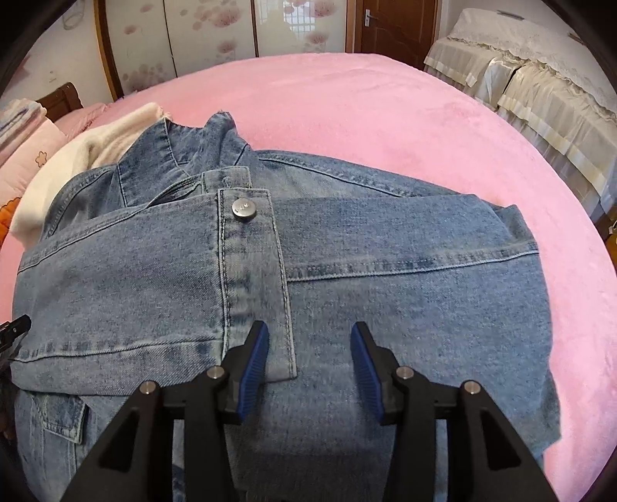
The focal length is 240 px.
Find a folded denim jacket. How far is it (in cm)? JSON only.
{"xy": [347, 271], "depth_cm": 14.0}
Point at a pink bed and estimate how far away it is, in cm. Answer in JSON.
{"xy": [384, 116], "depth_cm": 28.2}
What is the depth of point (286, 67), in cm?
59.1
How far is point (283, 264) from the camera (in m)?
0.142
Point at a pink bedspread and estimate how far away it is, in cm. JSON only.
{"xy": [366, 107], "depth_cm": 30.2}
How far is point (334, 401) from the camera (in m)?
0.099
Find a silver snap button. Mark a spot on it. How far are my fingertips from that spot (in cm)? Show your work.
Where the fingertips would meet: at (311, 331), depth: about 12.9 cm
Silver snap button: at (242, 209), depth: about 15.8 cm
Forward = object depth - fingertip depth = 15.8 - 12.9 = 2.9 cm
Right of the fingertips: about -4.8 cm
Down from the fingertips: about -7.6 cm
Distance = sqrt(forward^2 + right^2 + down^2) = sqrt(2.9^2 + (-4.8)^2 + (-7.6)^2) = 9.4 cm
